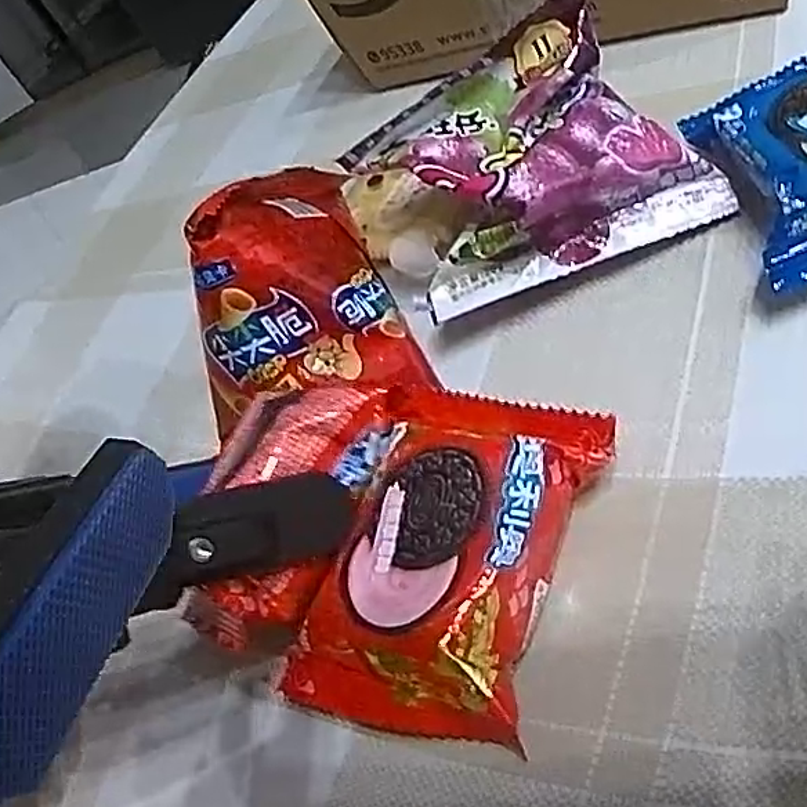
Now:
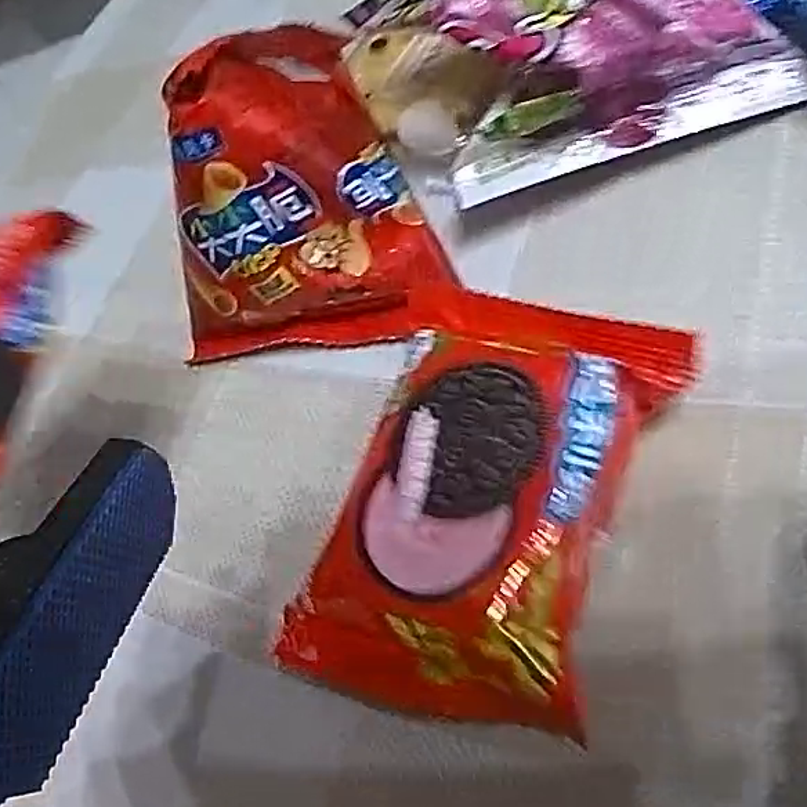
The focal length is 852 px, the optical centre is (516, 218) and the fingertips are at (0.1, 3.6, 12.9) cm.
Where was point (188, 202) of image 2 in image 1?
[209, 321]
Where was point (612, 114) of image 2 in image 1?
[560, 236]
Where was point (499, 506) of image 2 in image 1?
[451, 558]
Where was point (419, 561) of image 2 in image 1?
[389, 605]
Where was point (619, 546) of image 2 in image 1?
[560, 594]
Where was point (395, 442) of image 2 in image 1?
[373, 511]
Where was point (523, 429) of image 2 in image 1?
[470, 497]
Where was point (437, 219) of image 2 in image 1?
[419, 331]
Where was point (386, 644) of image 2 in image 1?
[365, 675]
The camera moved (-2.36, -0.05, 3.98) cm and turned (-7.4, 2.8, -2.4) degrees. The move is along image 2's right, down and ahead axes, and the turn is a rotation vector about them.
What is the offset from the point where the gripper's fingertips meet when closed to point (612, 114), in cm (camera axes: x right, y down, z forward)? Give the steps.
Same point in image 1: (560, 236)
Lens distortion: small
Corrected for the turn = (560, 236) rotated by (7.4, -2.8, 2.4) degrees = (520, 127)
Shift in x = 520 − 612 = -92 px
Pixels from centre = 520 − 516 = 4 px
Depth = (focal length × move right − pixels from centre × move ahead) / shift = (852 × (-2.36) − 4 × 3.98) / (-92) = (-2010.72 − 15.92) / (-92) = -2026.64 / (-92) = 22.0 cm
Right of the camera = (x − centre x) × depth / focal length = (612 − 516) × 22.0 / 852 = 2.5 cm
Down from the camera = (y − centre y) × depth / focal length = (114 − 218) × 22.0 / 852 = -2.7 cm
Offset = (right, down, depth) − fingertips = (2.5, -2.7, 22.0) − (0.1, 3.6, 12.9) = (2.4, -6.3, 9.1) cm
Would the fingertips close on that exact spot? no
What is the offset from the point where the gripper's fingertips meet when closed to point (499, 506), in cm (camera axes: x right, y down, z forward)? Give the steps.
Same point in image 1: (451, 558)
Lens distortion: large, but it has little effect on this depth
Corrected for the turn = (451, 558) rotated by (7.4, -2.8, 2.4) degrees = (401, 434)
Shift in x = 401 − 499 = -98 px
Pixels from centre = 401 − 516 = -115 px
Depth = (focal length × move right − pixels from centre × move ahead) / shift = (852 × (-2.36) − (-115) × 3.98) / (-98) = (-2010.72 − (-457.7)) / (-98) = -1553.02 / (-98) = 15.8 cm
Right of the camera ≈ -0.3 cm
Down from the camera ≈ 5.6 cm
Offset = (right, down, depth) − fingertips = (-0.3, 5.6, 15.8) − (0.1, 3.6, 12.9) = (-0.4, 2.0, 2.9) cm
Would the fingertips close on that exact spot? no
